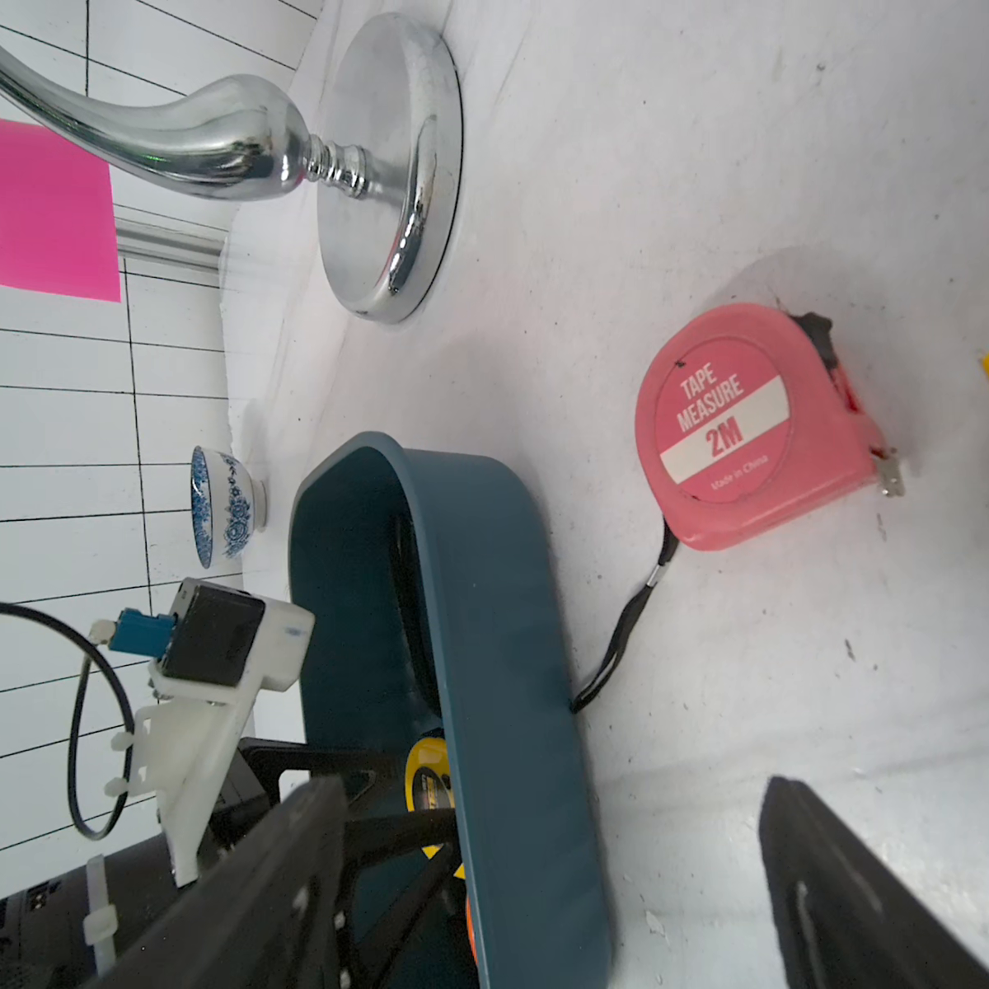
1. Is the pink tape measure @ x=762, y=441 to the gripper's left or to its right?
Right, no doubt.
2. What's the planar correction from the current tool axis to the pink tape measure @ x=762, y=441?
Shift 53 mm right and 36 mm up.
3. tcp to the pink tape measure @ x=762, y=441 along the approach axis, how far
The pink tape measure @ x=762, y=441: 71 mm.
